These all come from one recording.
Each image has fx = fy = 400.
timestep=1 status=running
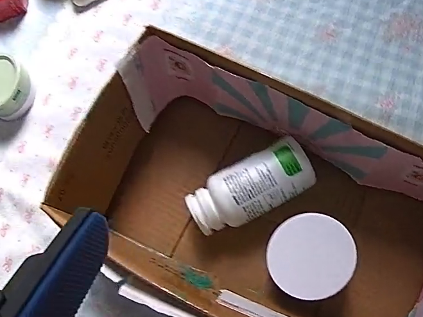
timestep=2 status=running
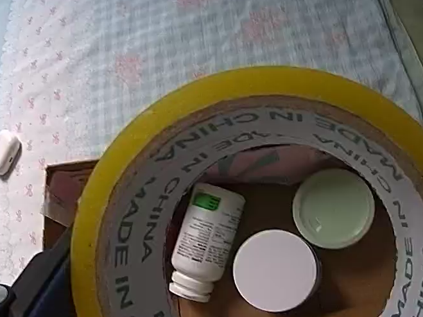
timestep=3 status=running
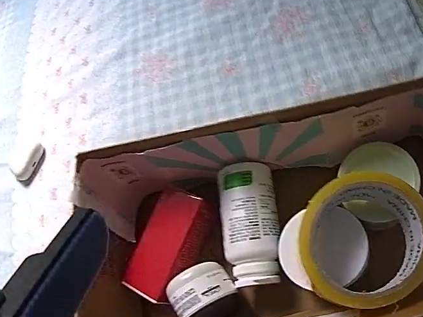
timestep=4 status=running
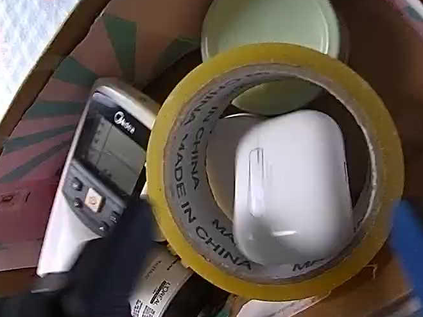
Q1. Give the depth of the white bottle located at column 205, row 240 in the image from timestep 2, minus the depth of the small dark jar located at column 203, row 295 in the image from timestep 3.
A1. 4.3 centimeters

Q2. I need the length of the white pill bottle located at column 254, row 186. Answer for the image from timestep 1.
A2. about 10.8 centimeters

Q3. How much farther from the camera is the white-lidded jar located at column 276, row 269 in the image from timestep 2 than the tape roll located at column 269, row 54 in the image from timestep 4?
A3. 15.9 centimeters

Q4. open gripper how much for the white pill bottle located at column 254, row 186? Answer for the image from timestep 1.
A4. about 4.9 centimeters

